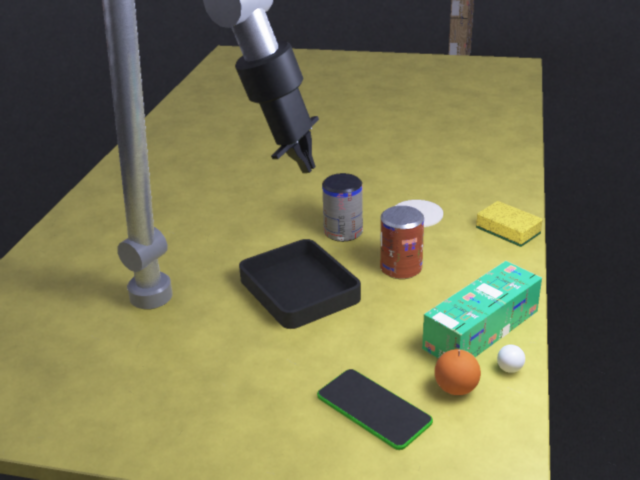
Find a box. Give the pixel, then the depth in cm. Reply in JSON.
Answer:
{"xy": [482, 311], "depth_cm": 118.1}

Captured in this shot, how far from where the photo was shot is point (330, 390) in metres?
1.14

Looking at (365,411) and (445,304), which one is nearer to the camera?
(365,411)

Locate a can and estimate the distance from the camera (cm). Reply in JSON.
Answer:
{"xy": [342, 207], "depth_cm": 144.3}

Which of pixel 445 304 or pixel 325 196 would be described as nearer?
pixel 445 304

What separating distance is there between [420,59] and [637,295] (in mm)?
956

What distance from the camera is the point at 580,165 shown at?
310.5 cm

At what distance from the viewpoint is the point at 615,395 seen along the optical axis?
2.02 meters

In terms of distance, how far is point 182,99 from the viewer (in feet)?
6.95

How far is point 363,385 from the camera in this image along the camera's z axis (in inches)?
44.95

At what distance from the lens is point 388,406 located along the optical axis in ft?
3.62

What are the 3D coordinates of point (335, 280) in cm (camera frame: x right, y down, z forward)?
(2.7, 7.0, 137.6)

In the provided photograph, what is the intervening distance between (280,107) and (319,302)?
0.42 meters

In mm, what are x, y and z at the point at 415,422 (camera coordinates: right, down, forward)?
(129, 247, 1076)

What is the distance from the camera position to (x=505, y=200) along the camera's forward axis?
5.239 ft

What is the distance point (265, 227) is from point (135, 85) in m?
0.49

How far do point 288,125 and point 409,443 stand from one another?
445mm

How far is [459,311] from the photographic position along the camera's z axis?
1.18 metres

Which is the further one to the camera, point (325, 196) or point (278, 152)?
point (325, 196)
